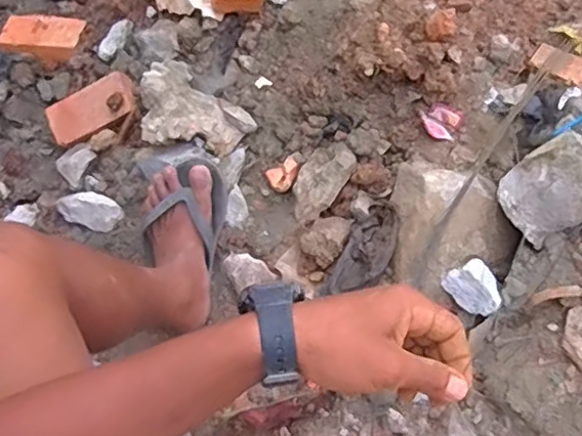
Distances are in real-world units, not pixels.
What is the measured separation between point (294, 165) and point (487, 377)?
0.413 metres

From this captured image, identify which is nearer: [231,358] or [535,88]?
[231,358]

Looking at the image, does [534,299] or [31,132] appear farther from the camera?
[31,132]

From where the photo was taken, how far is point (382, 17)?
0.918m

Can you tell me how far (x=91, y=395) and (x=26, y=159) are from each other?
928 mm

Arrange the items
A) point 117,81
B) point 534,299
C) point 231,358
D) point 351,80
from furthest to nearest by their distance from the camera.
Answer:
point 117,81
point 351,80
point 534,299
point 231,358

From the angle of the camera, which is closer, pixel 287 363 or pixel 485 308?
pixel 287 363

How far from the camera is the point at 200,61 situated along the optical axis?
106.0 centimetres

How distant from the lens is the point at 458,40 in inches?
36.40

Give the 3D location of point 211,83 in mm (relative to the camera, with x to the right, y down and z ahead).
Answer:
(-132, -224, 1038)

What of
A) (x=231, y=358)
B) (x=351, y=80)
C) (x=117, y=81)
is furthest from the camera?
(x=117, y=81)

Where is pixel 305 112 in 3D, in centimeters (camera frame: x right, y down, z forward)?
(2.3, -16.3, 95.4)

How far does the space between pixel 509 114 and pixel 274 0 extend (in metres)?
0.429

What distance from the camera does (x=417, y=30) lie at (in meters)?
0.921

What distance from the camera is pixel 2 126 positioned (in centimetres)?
122.7

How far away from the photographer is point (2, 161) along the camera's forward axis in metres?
1.228

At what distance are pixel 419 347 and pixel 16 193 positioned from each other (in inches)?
36.65

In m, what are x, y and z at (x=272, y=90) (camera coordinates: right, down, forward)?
(-0.030, -0.205, 1.002)

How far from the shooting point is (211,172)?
90.4 cm

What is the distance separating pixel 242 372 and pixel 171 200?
0.555 meters

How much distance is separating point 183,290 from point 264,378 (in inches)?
18.62

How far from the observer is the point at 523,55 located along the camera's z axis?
3.023 ft

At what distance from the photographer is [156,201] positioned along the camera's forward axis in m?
0.944
